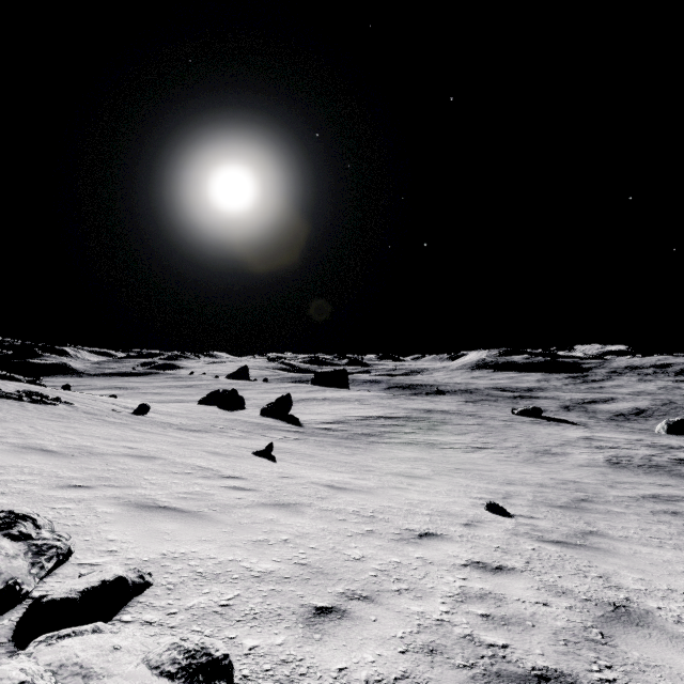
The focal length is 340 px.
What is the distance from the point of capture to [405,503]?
6.85m

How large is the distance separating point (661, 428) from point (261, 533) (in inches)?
2203

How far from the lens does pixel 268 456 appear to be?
1109 centimetres

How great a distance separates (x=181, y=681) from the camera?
133 centimetres

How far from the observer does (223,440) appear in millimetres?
13820

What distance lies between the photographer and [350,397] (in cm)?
5659

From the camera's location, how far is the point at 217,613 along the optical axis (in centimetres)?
215

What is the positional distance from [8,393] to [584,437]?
34275mm

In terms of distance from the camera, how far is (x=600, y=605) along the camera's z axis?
3.25m

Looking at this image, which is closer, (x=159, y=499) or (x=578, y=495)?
(x=159, y=499)

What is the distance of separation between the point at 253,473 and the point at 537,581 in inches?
232

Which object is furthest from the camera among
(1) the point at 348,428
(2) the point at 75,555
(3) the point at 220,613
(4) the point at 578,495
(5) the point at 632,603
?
(1) the point at 348,428

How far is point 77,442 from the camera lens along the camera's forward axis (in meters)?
7.78

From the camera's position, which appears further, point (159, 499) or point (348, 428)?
point (348, 428)

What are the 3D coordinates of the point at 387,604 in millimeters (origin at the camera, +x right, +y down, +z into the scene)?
(353, 2039, 2658)

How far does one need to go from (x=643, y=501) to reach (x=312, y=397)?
49.5 m

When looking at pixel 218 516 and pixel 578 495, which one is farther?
pixel 578 495

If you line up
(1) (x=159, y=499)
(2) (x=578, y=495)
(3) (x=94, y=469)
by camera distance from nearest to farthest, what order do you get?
(1) (x=159, y=499)
(3) (x=94, y=469)
(2) (x=578, y=495)

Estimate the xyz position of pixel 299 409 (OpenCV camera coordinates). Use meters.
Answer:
(-4.71, 7.57, 38.16)

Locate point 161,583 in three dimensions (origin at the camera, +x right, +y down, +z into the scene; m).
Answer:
(-1.28, 1.71, 2.42)

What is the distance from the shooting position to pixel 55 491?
13.9 ft

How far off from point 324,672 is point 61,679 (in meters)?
1.18

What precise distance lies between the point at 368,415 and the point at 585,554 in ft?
95.5
